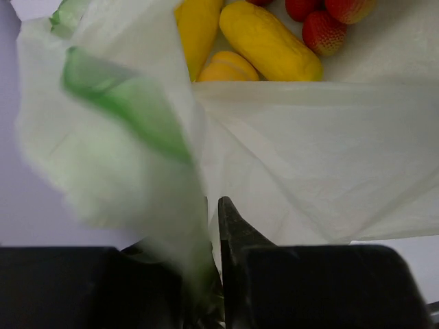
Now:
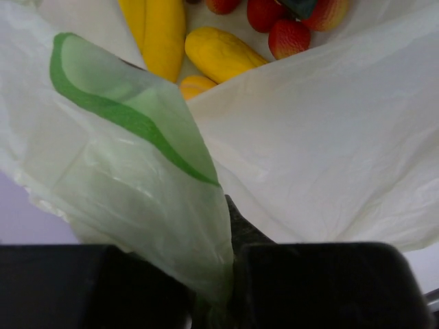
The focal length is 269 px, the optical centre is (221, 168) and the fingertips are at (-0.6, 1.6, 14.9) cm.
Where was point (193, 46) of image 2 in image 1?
[228, 19]
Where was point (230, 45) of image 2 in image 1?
[265, 22]
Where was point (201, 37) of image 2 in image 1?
[236, 11]
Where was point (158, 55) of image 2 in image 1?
[193, 24]
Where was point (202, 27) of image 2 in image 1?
[238, 2]
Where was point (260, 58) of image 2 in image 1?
[294, 38]
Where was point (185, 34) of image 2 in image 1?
[221, 7]
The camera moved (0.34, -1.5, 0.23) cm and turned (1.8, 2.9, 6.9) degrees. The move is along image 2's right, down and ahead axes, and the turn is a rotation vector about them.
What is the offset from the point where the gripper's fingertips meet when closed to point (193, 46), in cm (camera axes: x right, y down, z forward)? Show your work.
In image 1: (228, 19)
Lens distortion: small
Corrected for the turn = (228, 19) rotated by (-1.8, -2.9, -6.9) degrees = (197, 31)
Disparity in y = 31 - 46 = -15 px
Pixels from centre = 31 - 168 = -137 px
Depth = (focal length * move down - pixels from centre * move ahead) / disparity = (269 * (-1.5) - (-137) * 0.23) / (-15) = (-403.5 - (-31.51)) / (-15) = -371.99 / (-15) = 24.8 cm
Right of the camera = (x - centre x) * depth / focal length = (193 - 221) * 24.8 / 269 = -2.6 cm
Down from the camera = (y - centre y) * depth / focal length = (46 - 168) * 24.8 / 269 = -11.2 cm
Offset = (right, down, depth) - fingertips = (-2.6, -11.2, 24.8) - (-0.6, 1.6, 14.9) = (-2.0, -12.8, 9.9) cm
Between the fingers? no
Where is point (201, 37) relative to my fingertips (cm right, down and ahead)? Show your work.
In image 1: (236, 11)
Lens distortion: small
Corrected for the turn = (236, 11) rotated by (-1.8, -2.9, -6.9) degrees = (204, 22)
Disparity in y = 22 - 37 = -15 px
Pixels from centre = 22 - 168 = -146 px
Depth = (focal length * move down - pixels from centre * move ahead) / disparity = (269 * (-1.5) - (-146) * 0.23) / (-15) = (-403.5 - (-33.58)) / (-15) = -369.92 / (-15) = 24.7 cm
Right of the camera = (x - centre x) * depth / focal length = (201 - 221) * 24.7 / 269 = -1.8 cm
Down from the camera = (y - centre y) * depth / focal length = (37 - 168) * 24.7 / 269 = -12.0 cm
Offset = (right, down, depth) - fingertips = (-1.8, -12.0, 24.7) - (-0.6, 1.6, 14.9) = (-1.2, -13.6, 9.8) cm
Between the fingers? no
